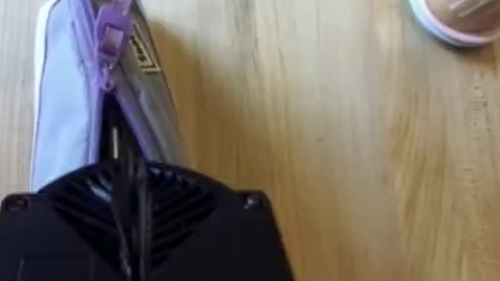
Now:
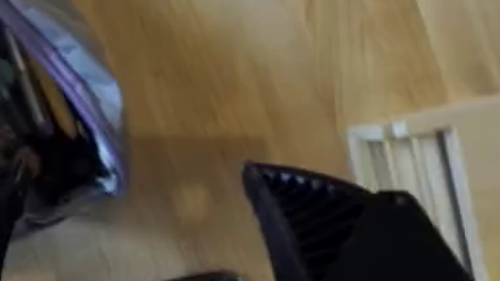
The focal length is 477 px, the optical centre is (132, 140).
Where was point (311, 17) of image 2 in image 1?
[411, 216]
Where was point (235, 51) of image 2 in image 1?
[323, 223]
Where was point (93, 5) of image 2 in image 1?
[195, 131]
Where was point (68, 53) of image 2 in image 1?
hidden
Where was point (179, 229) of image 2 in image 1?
out of view
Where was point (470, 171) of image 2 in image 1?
out of view
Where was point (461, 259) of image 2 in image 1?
out of view
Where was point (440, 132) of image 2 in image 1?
out of view
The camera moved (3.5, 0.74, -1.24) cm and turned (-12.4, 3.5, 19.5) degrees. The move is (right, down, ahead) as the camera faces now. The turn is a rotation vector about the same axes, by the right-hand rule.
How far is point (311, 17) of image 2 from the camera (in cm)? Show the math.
In image 1: (411, 216)
Lens distortion: small
Without the rotation = (411, 216) rotated by (12.4, -3.5, -19.5) degrees = (368, 23)
Disparity in x = 368 - 311 = 57 px
Pixels from centre = 368 - 132 = 236 px
Depth = (focal length · move right - pixels from centre · move ahead) / disparity = (477 · 3.5 - 236 · (-1.24)) / 57 = (1669.5 - (-292.64)) / 57 = 1962.14 / 57 = 34.4 cm
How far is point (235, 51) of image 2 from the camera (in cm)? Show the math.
In image 1: (323, 223)
Lens distortion: small
Without the rotation = (323, 223) rotated by (12.4, -3.5, -19.5) degrees = (289, 58)
Disparity in x = 289 - 235 = 54 px
Pixels from centre = 289 - 132 = 157 px
Depth = (focal length · move right - pixels from centre · move ahead) / disparity = (477 · 3.5 - 157 · (-1.24)) / 54 = (1669.5 - (-194.68)) / 54 = 1864.18 / 54 = 34.5 cm
